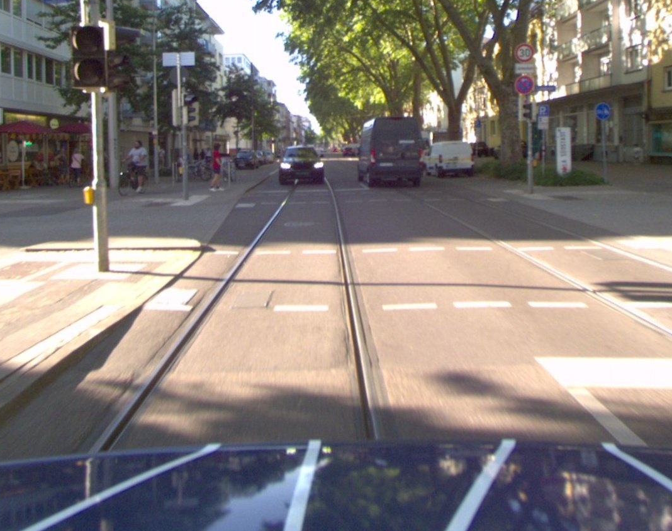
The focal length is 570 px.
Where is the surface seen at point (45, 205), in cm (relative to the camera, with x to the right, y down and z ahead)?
(-901, -187, 1740)

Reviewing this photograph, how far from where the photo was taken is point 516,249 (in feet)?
30.1

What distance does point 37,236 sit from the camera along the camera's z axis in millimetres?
11529

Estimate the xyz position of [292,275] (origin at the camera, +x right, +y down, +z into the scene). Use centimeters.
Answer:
(-58, 9, 775)

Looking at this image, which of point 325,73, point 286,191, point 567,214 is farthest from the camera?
point 325,73

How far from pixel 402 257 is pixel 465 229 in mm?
3046

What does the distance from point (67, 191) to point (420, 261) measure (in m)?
18.8

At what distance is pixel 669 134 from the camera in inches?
1204

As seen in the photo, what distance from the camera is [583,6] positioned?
3805 centimetres

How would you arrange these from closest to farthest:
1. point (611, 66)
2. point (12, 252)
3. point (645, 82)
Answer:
point (12, 252), point (645, 82), point (611, 66)

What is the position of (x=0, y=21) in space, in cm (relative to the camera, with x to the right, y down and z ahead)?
(-1392, -1002, 2175)

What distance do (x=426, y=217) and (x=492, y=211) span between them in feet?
7.36

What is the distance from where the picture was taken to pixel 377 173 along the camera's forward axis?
20.8 metres

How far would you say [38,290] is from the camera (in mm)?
6887

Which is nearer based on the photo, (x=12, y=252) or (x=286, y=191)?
(x=12, y=252)

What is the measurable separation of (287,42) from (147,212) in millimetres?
48995

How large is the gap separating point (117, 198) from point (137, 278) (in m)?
12.7

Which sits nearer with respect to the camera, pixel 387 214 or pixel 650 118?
pixel 387 214

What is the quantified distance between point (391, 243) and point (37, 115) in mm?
24208

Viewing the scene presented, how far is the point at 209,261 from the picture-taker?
870 centimetres

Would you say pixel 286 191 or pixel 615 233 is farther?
pixel 286 191

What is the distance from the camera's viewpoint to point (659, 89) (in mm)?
31339

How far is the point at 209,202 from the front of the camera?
17888mm
